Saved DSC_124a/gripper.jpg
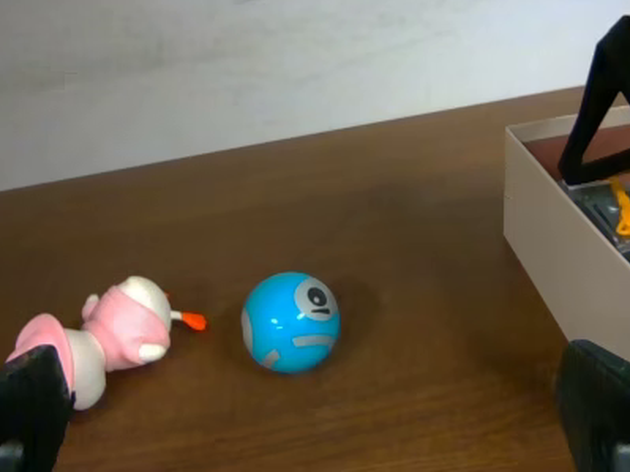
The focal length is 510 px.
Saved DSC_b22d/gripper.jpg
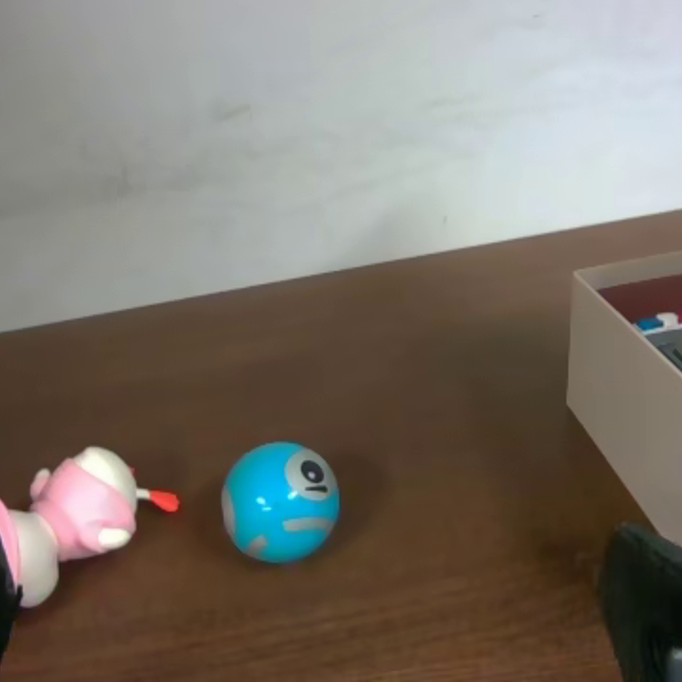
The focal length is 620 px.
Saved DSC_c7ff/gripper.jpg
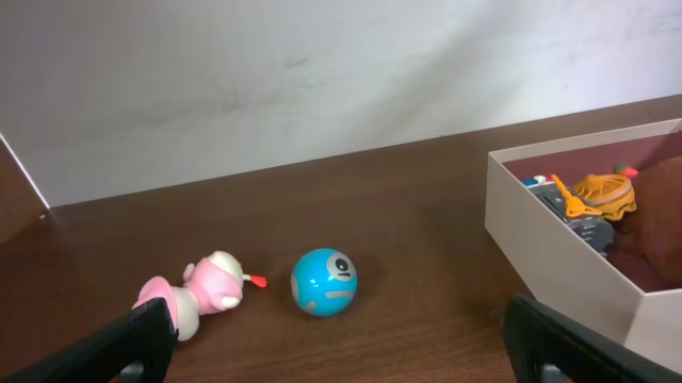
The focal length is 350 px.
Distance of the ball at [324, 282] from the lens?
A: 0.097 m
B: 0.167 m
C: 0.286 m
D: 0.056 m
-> C: 0.286 m
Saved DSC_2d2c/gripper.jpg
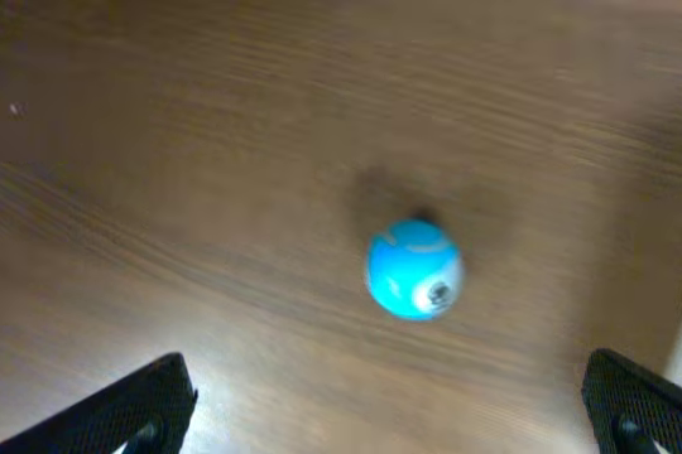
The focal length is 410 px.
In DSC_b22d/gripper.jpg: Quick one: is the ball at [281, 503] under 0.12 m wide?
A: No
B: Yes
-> B: Yes
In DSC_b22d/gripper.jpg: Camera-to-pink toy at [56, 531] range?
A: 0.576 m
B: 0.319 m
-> B: 0.319 m
